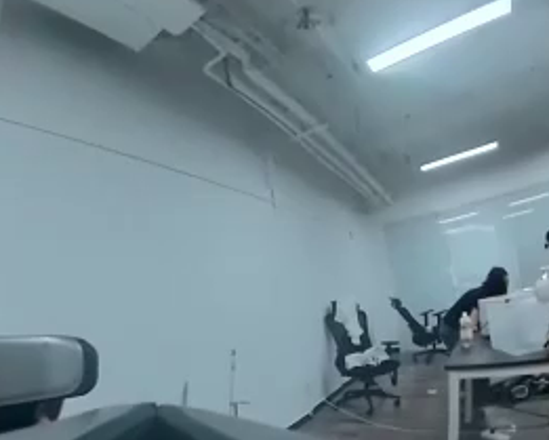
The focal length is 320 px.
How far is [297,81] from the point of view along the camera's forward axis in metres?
3.775

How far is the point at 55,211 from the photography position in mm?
1222

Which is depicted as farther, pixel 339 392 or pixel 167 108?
pixel 339 392

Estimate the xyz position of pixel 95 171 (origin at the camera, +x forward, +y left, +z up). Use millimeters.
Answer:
(1476, 922, 272)

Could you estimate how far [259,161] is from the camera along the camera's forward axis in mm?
3100

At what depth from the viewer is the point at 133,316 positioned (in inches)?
58.01

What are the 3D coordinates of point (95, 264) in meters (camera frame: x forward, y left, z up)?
(1.349, 0.850, -0.216)

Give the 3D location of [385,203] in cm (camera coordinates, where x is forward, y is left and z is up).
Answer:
(607.9, -205.1, 30.9)

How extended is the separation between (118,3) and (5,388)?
6.382 ft

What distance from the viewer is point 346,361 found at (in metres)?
3.126

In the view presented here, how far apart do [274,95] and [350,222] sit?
308.9 centimetres

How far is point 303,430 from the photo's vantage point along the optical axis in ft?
8.297

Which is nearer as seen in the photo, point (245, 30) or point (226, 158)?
point (245, 30)

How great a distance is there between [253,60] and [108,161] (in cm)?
140.8

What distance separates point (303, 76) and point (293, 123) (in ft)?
3.709

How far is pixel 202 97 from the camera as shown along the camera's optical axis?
2549mm

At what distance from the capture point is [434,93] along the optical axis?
180.30 inches

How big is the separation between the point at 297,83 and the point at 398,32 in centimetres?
125.4

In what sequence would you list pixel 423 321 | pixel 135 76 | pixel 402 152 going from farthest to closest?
pixel 402 152 → pixel 423 321 → pixel 135 76

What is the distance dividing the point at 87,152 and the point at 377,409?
336.0 centimetres

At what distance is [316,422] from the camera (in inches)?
106.78

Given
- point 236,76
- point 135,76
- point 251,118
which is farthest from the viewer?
point 251,118

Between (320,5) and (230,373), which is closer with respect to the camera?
(230,373)
